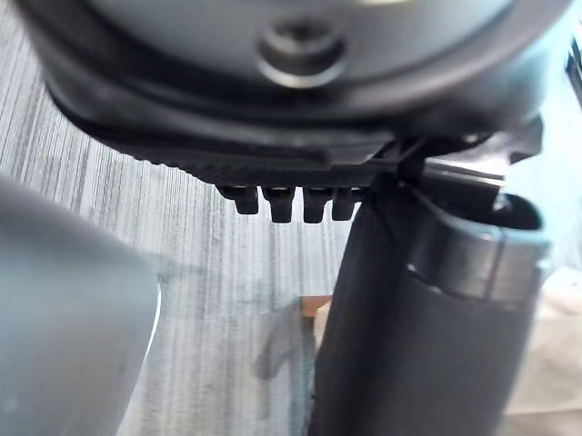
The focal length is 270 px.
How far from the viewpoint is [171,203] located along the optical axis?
0.593m

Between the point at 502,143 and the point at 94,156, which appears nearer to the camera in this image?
the point at 502,143

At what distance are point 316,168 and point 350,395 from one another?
2.07 inches

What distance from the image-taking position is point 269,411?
595 millimetres

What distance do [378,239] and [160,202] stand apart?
24.52 inches

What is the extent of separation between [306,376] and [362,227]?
665 mm

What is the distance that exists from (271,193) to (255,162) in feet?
0.213

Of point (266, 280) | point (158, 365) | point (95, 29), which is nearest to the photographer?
point (95, 29)

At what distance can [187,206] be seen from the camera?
605 millimetres

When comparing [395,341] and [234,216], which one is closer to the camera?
[395,341]

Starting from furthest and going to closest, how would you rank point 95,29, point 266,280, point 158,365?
point 266,280
point 158,365
point 95,29

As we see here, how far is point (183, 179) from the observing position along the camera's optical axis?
0.612 meters

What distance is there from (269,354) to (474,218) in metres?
0.637

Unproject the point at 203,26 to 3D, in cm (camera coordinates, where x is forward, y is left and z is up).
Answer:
(4.3, 1.6, 3.3)

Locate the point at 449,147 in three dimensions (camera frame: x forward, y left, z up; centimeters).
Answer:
(5.2, -2.8, 1.6)

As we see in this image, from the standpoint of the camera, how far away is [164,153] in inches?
2.40

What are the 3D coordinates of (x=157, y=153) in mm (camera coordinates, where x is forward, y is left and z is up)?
(61, 33, 18)

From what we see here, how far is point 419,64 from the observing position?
0.147 feet

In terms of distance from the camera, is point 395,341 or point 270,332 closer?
point 395,341

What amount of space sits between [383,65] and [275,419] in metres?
0.707

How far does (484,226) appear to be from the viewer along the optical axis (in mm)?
49

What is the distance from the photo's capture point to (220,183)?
0.094 m

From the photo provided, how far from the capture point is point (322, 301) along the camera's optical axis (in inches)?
24.05
